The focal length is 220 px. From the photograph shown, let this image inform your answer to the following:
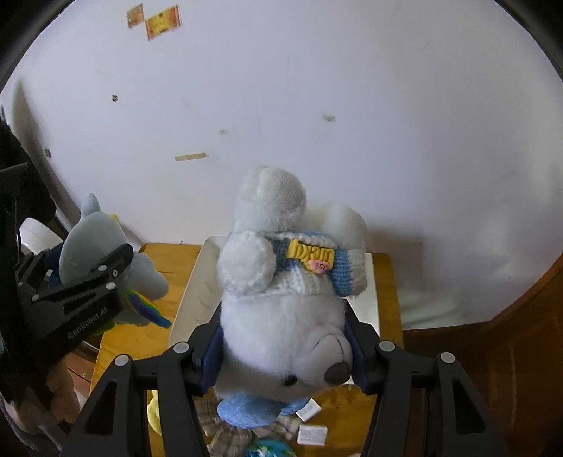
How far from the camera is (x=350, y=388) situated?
29.7 cm

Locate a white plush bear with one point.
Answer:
(282,316)

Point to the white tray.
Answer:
(197, 292)
